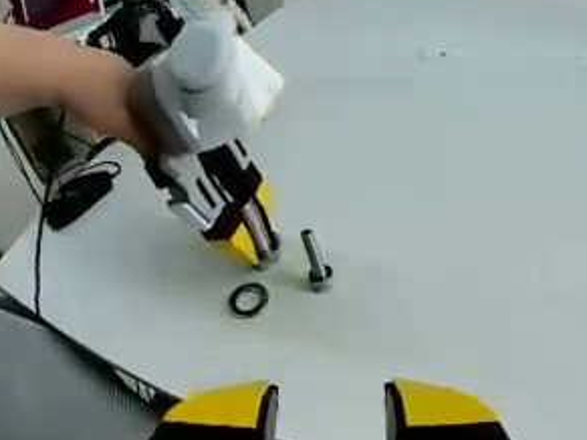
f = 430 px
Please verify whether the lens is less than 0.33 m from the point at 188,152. Yep
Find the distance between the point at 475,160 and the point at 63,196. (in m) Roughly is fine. Approximately 0.52 m.
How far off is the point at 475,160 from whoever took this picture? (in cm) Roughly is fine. It's about 41 cm away.
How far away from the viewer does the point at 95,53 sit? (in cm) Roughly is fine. Its depth is about 24 cm.
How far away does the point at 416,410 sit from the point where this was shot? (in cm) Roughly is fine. Its depth is about 9 cm.
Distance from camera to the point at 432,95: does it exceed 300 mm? Yep
